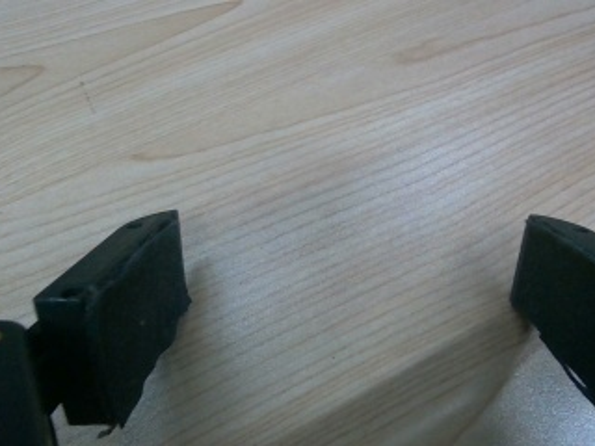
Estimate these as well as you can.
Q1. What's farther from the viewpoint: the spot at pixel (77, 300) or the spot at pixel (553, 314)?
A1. The spot at pixel (553, 314)

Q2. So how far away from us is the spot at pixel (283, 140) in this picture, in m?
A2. Around 0.161m

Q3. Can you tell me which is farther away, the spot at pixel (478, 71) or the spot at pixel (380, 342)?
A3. The spot at pixel (478, 71)

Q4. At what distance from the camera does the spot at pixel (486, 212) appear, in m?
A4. Around 0.147m

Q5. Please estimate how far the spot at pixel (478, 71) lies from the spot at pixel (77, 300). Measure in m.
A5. Around 0.179m

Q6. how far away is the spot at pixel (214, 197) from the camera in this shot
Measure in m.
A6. Around 0.151m

